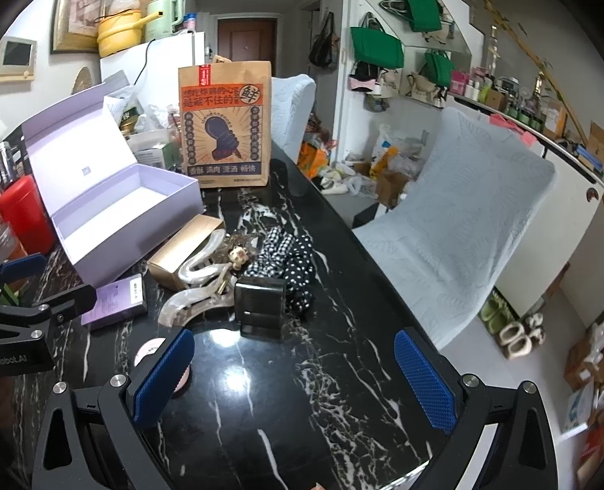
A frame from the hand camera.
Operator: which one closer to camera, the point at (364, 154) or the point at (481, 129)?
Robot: the point at (481, 129)
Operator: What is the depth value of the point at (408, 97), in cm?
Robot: about 182 cm
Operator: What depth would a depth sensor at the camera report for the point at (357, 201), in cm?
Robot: about 184 cm
